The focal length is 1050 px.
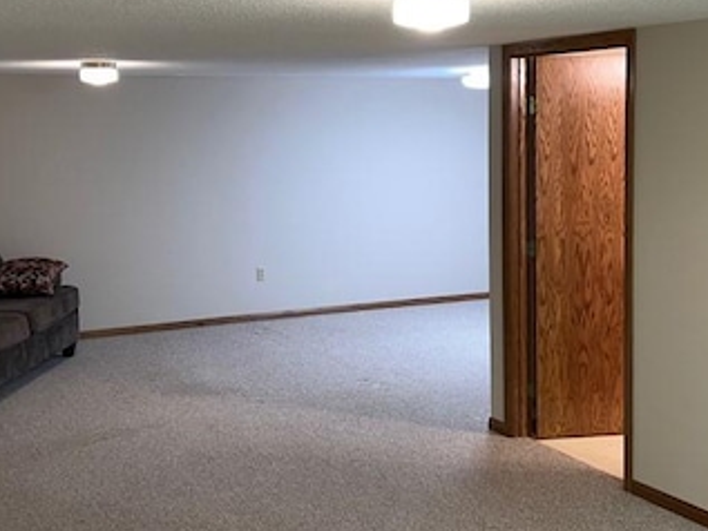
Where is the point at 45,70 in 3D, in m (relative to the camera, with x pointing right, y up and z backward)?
(-2.03, 1.29, -6.80)

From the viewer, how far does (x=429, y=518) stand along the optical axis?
13.9 feet

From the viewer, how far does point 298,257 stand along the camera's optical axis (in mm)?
8534

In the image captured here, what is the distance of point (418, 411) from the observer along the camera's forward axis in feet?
19.0

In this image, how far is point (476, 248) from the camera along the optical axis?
9.30 m

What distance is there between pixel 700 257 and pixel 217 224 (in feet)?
15.4

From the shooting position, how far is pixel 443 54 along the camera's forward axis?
228 inches

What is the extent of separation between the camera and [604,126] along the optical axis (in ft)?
17.3

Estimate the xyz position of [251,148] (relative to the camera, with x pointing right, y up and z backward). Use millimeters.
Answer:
(-810, 926, -8203)

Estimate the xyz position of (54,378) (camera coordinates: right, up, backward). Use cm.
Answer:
(-186, -70, -652)

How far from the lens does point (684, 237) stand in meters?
4.22

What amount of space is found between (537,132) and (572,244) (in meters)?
0.59

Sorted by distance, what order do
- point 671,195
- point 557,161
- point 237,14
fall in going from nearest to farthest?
1. point 237,14
2. point 671,195
3. point 557,161

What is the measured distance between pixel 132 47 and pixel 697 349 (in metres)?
2.81

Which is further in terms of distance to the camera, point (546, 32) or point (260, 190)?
point (260, 190)

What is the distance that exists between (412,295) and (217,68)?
320 centimetres

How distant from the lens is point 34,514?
4.29 meters

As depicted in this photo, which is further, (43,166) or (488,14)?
(43,166)

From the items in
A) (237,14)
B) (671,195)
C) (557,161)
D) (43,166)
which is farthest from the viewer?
(43,166)

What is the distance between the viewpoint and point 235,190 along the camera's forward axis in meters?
8.20

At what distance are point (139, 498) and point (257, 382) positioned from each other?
6.66 feet

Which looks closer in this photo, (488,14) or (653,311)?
(488,14)

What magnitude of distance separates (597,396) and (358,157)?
3.79 metres
